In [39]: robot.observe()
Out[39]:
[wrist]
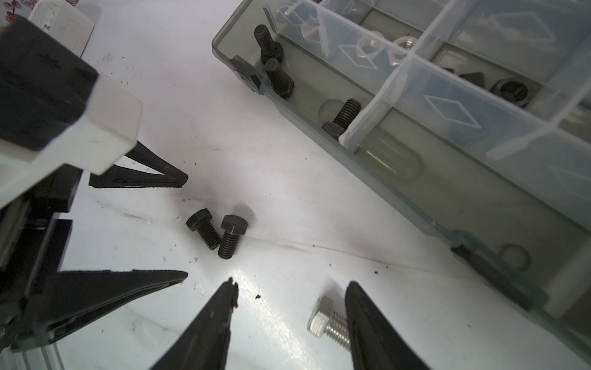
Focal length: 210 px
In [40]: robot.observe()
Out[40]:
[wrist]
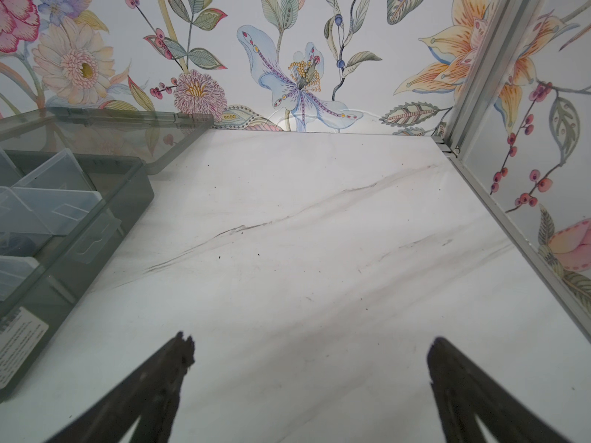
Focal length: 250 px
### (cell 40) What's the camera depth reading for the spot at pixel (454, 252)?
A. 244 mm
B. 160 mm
A.

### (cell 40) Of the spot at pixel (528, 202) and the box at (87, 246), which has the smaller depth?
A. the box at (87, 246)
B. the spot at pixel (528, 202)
A.

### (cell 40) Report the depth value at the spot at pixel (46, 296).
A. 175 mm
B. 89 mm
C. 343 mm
A.

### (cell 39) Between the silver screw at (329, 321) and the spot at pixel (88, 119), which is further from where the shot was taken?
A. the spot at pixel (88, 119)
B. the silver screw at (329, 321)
B.

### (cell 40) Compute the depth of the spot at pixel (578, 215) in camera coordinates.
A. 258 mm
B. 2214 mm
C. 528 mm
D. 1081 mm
A.

